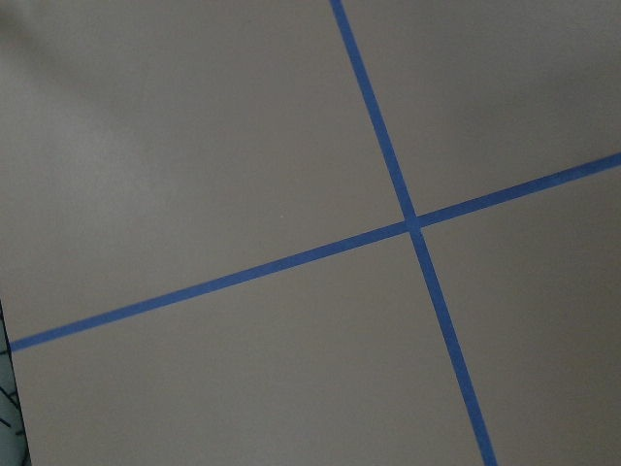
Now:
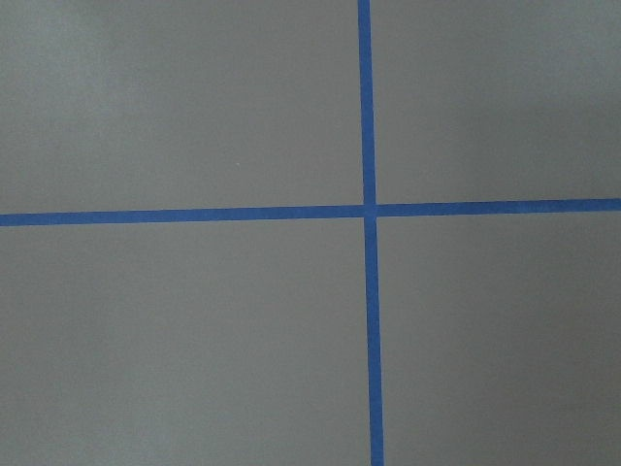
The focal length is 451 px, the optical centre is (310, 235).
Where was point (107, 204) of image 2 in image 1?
[178, 284]
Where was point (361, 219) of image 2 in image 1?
[407, 234]
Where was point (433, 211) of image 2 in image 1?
[471, 207]
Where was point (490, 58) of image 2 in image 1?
[481, 55]
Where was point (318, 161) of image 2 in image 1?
[352, 193]
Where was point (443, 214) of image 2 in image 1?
[482, 207]
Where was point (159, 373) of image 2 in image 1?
[263, 424]
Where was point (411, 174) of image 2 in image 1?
[441, 180]
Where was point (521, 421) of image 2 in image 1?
[620, 383]
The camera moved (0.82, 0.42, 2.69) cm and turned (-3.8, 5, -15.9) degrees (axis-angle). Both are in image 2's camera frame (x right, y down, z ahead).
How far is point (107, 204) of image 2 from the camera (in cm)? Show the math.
Match in image 1: (178, 284)
Lens distortion: small
With the camera's turn undone = (178, 284) rotated by (3.8, -5, 15.9) degrees = (130, 211)
Disparity in x = 130 - 107 = 23 px
Pixels from centre = 130 - 310 = -180 px
Depth = (focal length · move right - pixels from centre · move ahead) / disparity = (451 · 0.82 - (-180) · 2.69) / 23 = (369.82 - (-484.2)) / 23 = 854.02 / 23 = 37.1 cm
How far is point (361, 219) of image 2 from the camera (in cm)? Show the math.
Match in image 1: (407, 234)
Lens distortion: small
With the camera's turn undone = (407, 234) rotated by (3.8, -5, 15.9) degrees = (368, 226)
Disparity in x = 368 - 361 = 7 px, too small to triangulate
Depth ≈ 36.4 cm
